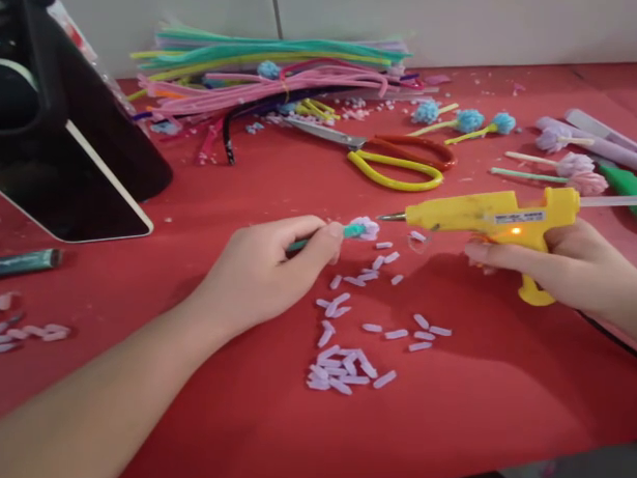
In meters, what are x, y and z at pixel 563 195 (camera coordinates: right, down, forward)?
(0.144, -0.033, 0.182)

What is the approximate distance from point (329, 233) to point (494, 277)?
0.478 ft

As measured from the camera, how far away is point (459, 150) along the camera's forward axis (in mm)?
380

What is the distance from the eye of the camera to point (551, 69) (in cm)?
49.9

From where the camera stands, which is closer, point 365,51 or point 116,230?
point 116,230

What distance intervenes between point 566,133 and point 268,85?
337 mm

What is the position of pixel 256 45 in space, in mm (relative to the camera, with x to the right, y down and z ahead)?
(-68, -296, 425)

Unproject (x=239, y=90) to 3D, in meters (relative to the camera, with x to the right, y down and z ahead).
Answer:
(-0.082, -0.210, 0.393)

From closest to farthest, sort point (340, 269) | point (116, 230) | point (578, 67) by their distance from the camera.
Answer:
1. point (340, 269)
2. point (116, 230)
3. point (578, 67)

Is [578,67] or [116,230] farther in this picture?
[578,67]

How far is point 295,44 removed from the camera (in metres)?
0.420

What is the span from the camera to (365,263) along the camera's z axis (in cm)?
27.6

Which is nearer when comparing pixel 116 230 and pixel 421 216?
pixel 421 216

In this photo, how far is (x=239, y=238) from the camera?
0.221m

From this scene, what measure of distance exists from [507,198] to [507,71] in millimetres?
463

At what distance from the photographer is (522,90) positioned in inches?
18.13

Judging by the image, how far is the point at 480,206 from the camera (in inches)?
8.07

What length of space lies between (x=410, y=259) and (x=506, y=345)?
112 mm

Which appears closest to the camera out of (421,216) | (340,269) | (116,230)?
(421,216)

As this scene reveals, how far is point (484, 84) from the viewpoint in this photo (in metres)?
0.477

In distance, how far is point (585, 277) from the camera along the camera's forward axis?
6.86 inches

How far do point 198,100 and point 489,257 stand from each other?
1.182 ft

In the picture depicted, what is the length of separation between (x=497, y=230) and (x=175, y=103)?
36.4cm
